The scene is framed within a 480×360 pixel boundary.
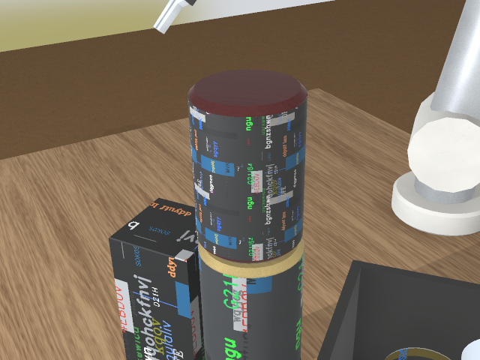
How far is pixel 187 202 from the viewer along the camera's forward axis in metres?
0.907

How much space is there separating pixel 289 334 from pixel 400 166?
62.0 cm

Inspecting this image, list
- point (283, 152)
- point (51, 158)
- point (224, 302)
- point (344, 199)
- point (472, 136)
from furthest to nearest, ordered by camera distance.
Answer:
point (51, 158), point (344, 199), point (472, 136), point (224, 302), point (283, 152)

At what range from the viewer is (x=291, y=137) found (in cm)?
36.5

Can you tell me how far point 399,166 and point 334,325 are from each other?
0.550m

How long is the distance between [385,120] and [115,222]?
255.2cm

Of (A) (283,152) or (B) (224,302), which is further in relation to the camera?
(B) (224,302)

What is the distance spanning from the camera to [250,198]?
0.373 meters

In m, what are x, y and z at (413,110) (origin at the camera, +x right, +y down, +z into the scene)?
(0.939, -0.375, 3.316)

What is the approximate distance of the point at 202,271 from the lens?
1.382 ft

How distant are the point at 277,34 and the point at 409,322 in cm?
433.9

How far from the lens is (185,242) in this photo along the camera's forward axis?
1.505 feet

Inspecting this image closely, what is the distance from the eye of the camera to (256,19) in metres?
5.145

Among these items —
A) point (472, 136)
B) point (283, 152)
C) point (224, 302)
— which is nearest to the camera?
point (283, 152)

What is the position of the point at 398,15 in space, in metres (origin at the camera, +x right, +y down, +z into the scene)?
(1.333, -1.383, 5.154)

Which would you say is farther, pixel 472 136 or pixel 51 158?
pixel 51 158

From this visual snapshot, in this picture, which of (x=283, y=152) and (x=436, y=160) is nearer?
(x=283, y=152)

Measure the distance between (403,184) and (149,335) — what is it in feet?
1.623

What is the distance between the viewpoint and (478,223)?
80.8 cm

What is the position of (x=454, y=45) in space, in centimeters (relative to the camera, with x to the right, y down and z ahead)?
(26.1, -16.4, 74.7)

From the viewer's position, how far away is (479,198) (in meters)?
0.831

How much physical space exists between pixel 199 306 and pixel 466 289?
0.770ft

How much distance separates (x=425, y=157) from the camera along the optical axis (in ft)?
2.564
